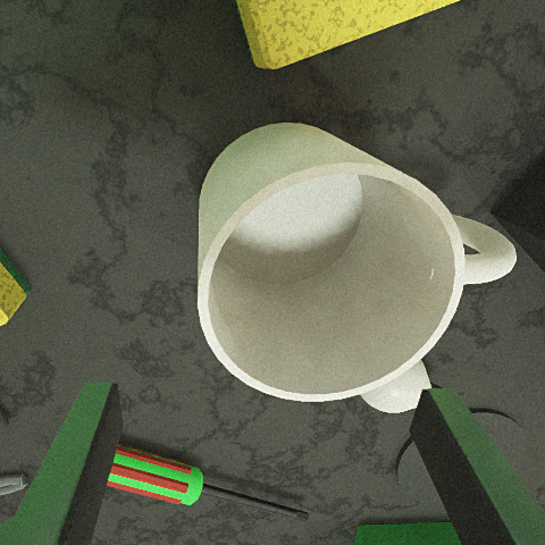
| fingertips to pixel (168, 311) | 14.4 cm. |
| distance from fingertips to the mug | 13.8 cm. |
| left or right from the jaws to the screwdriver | Left. |
